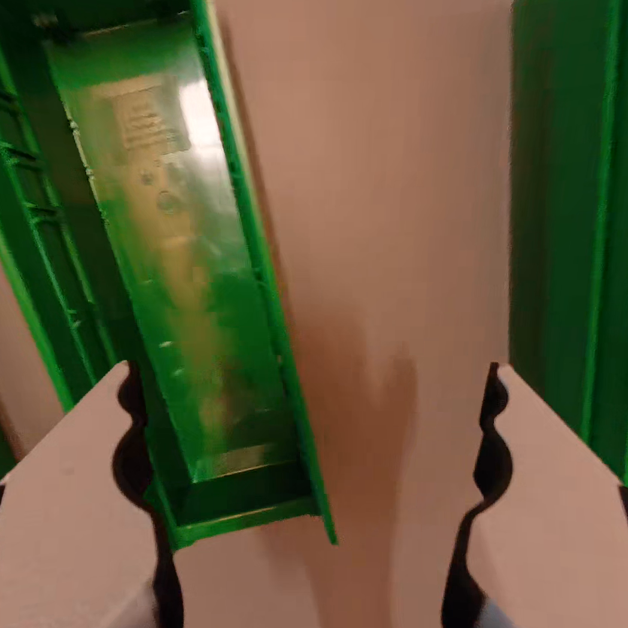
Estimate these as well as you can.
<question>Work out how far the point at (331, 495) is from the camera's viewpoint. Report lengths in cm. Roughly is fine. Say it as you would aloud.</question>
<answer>thirty-three centimetres</answer>
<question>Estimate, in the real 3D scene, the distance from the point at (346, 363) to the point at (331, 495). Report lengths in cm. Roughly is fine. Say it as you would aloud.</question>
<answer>ten centimetres</answer>
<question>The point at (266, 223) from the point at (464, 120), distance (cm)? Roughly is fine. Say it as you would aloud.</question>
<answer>thirteen centimetres</answer>
